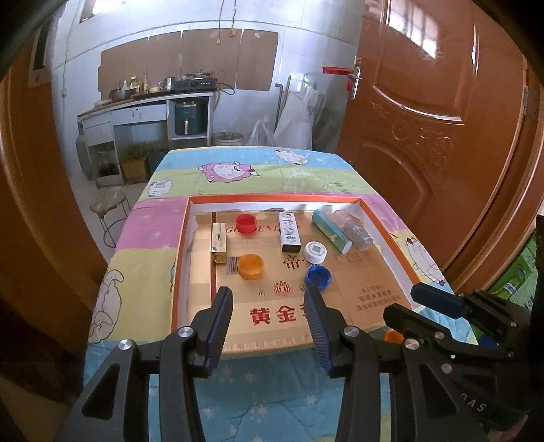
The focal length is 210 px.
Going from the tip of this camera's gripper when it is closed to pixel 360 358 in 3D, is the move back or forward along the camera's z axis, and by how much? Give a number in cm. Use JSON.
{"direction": "back", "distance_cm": 7.0}

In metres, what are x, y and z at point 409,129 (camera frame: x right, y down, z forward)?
(0.497, -0.388, 0.548)

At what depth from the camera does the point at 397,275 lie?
0.268 metres

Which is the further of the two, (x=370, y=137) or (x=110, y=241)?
(x=110, y=241)

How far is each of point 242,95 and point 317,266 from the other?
1.951 m

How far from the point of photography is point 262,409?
13.9 cm

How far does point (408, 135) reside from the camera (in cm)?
56.2

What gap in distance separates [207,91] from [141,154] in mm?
819

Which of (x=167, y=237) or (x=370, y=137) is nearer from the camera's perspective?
(x=167, y=237)

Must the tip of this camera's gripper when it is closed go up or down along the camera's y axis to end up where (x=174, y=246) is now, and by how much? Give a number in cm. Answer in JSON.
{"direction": "up", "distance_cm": 2.3}

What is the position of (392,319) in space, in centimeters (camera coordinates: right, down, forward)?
(8.7, 5.9, 12.3)

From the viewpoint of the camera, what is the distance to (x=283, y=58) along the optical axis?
144.4 cm

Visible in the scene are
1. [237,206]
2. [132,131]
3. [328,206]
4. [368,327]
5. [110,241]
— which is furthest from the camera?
[132,131]

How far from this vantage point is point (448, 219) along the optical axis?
459mm

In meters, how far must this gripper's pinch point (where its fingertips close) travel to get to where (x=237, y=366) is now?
0.099

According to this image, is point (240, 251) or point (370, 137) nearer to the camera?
point (240, 251)

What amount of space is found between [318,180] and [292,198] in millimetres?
164

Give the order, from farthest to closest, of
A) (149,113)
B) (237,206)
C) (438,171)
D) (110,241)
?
1. (149,113)
2. (110,241)
3. (438,171)
4. (237,206)

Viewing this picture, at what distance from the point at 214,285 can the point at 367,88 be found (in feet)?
3.323

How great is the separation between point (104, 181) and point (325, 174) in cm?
197.5

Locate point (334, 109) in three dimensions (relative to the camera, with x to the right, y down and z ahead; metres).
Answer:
(0.499, -0.993, 1.345)

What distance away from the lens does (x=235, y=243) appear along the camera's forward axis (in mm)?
279

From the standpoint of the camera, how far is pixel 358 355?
63 mm

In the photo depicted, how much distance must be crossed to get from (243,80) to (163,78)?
0.784m

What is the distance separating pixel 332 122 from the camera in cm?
139.7

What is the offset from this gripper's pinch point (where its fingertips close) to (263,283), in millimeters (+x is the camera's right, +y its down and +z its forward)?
(-8, 18, 108)

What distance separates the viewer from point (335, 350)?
7.0 centimetres
